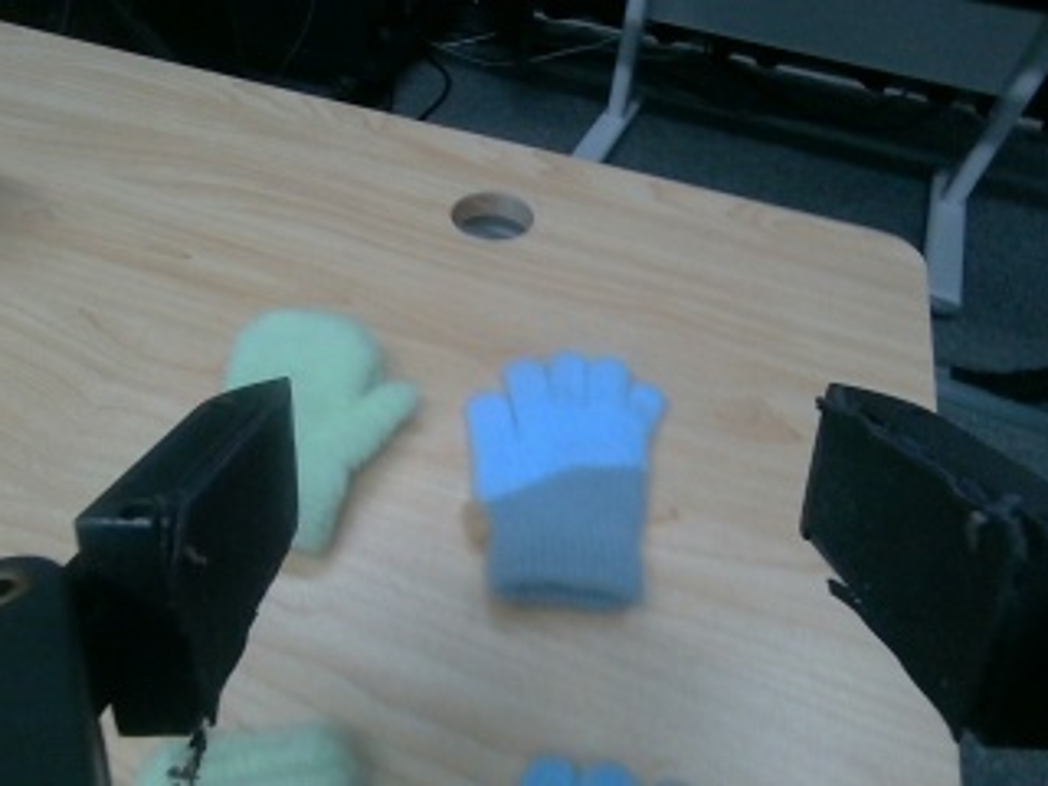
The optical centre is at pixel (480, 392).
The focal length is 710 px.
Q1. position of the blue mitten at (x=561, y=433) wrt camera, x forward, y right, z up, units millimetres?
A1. (308, 35, -18)

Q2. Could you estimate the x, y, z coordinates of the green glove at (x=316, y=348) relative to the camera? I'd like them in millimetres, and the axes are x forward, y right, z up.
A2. (313, -72, 19)

